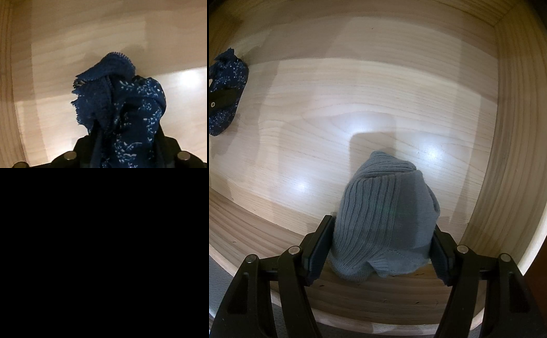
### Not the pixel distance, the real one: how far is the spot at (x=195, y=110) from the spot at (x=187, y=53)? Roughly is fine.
5 cm

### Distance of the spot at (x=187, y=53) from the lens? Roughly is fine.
12 cm

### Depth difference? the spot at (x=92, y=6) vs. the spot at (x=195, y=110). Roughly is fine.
2 cm

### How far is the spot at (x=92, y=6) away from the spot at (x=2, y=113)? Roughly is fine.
13 cm

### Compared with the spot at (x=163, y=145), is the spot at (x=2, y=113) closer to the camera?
No

